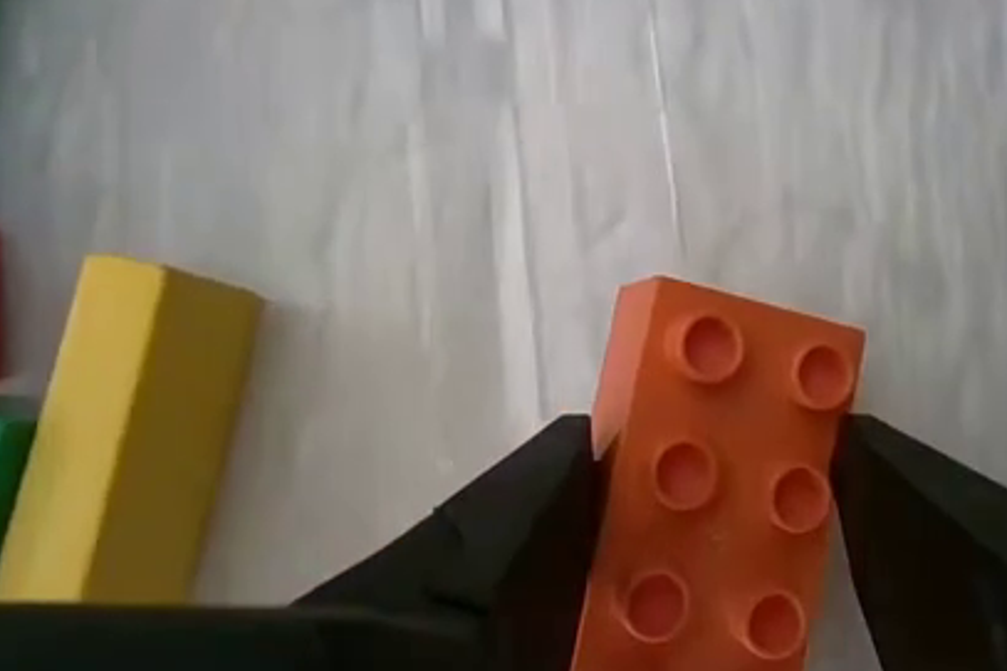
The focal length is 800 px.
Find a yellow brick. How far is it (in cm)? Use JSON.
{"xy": [124, 437], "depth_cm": 11.3}
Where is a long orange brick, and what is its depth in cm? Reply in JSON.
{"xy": [723, 513], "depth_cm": 10.1}
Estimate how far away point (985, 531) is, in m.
0.071
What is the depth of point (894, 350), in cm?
12.7
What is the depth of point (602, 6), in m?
0.141
